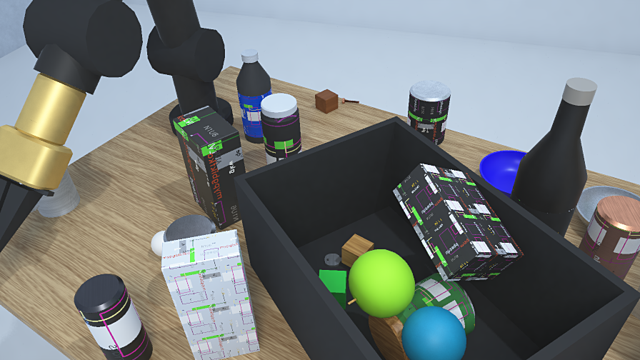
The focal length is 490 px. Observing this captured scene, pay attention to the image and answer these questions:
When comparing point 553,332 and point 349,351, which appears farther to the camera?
point 553,332

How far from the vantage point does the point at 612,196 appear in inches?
25.28

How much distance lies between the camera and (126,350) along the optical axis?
577 mm

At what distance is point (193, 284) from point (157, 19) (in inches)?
20.91

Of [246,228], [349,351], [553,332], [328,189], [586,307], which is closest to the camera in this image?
[349,351]

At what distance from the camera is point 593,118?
249.3cm

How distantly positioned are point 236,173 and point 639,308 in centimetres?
57.7

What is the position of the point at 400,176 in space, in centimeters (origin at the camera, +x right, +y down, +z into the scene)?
(12.4, -0.5, 75.4)

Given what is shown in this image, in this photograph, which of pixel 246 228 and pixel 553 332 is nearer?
pixel 553 332

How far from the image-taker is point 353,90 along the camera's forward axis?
2.809 metres

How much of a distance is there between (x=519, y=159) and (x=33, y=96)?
76.2 centimetres

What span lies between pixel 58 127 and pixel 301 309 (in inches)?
15.44

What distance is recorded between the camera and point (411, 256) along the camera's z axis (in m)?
0.733

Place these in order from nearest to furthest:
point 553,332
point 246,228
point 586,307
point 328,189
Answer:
point 586,307
point 553,332
point 246,228
point 328,189

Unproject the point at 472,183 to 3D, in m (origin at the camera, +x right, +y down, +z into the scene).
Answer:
(0.187, 0.004, 0.602)

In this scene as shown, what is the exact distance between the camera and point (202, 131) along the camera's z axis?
0.716 meters

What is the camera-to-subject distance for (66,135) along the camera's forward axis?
0.654 meters

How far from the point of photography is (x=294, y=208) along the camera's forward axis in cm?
70.2

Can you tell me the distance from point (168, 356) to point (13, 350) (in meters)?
1.302

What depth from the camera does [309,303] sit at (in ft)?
1.716

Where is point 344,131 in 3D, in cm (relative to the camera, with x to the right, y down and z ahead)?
(5.0, -10.0, 99.9)

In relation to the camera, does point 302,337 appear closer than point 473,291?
Yes

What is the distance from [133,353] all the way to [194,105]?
51.7 cm
